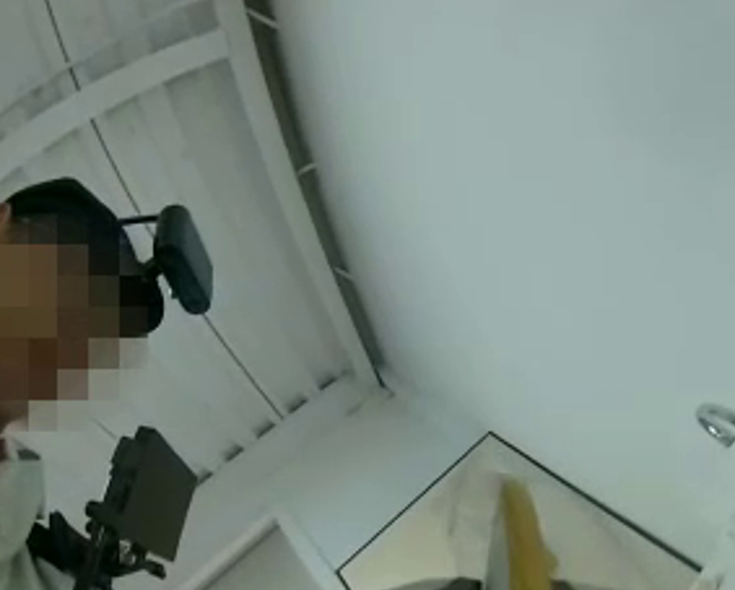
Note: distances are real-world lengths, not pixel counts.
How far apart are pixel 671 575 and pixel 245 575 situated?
222.8cm

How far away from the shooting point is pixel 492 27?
0.644 metres

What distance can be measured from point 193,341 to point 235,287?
320mm

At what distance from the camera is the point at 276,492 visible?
2.188 meters

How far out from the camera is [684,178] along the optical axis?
0.447 meters

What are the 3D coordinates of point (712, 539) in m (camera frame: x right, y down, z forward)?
(0.881, 0.635, 0.626)

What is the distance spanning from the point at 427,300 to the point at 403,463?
0.995m

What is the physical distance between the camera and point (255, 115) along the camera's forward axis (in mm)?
1495

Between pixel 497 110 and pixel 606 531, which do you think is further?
pixel 606 531

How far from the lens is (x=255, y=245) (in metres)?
1.875

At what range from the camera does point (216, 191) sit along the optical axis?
168.8 centimetres

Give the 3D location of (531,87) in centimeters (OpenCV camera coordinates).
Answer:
(25.6, -37.7, 63.2)

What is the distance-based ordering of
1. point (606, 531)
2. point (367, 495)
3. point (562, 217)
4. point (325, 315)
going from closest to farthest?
point (562, 217), point (606, 531), point (367, 495), point (325, 315)

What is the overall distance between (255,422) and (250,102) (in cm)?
162.0

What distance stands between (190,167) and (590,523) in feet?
6.503

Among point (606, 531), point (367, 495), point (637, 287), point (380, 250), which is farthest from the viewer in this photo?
point (367, 495)

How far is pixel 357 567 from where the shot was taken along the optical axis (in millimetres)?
1349

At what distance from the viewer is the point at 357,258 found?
185.7 cm

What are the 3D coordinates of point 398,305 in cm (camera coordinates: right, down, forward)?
(12.9, 4.2, 171.1)

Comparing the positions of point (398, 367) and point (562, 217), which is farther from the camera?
point (398, 367)

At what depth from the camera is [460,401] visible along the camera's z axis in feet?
5.552

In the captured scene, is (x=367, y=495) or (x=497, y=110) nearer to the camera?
(x=497, y=110)

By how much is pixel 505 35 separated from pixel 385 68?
1.344 ft
